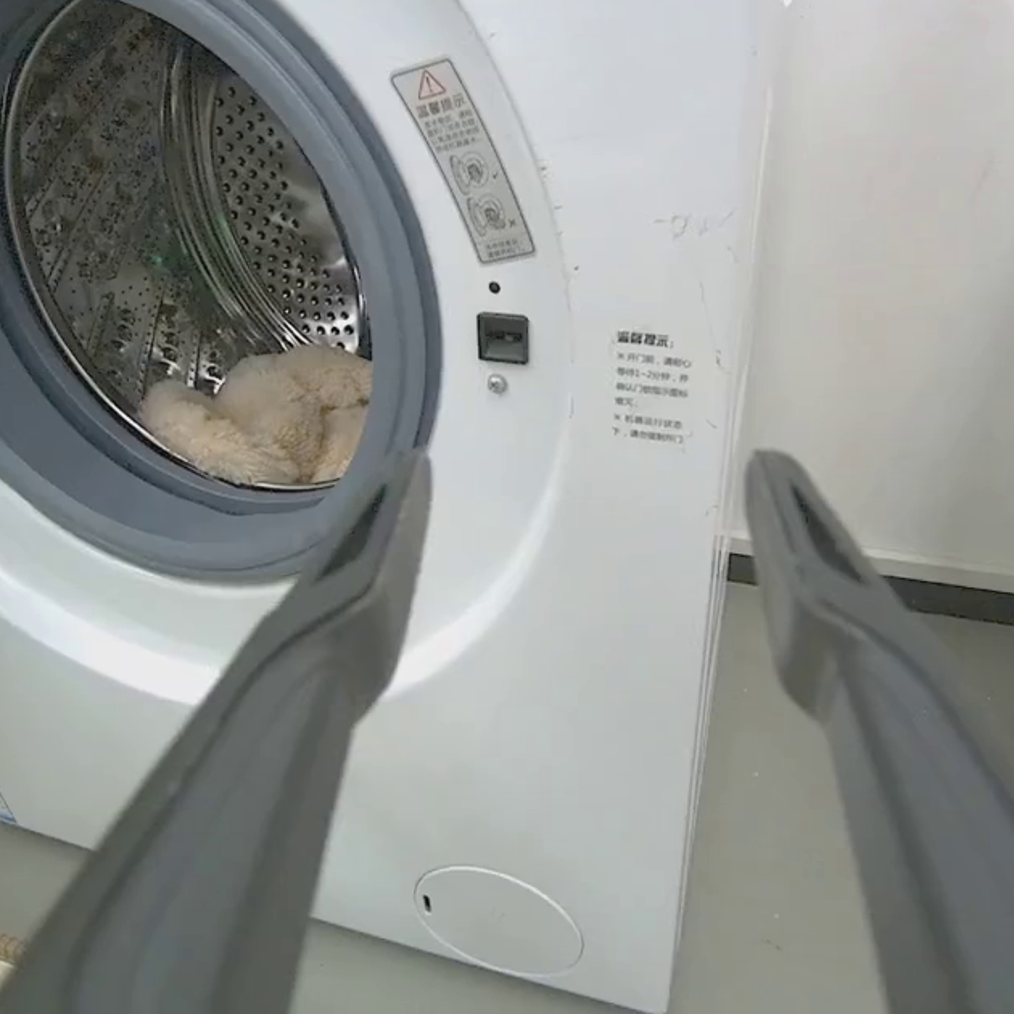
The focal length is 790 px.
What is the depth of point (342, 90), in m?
0.323
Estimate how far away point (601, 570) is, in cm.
36.3
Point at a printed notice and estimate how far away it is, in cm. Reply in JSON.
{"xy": [652, 369], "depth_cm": 31.6}
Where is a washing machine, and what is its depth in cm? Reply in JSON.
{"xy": [44, 132], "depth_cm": 49.5}
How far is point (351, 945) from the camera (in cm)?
57.8
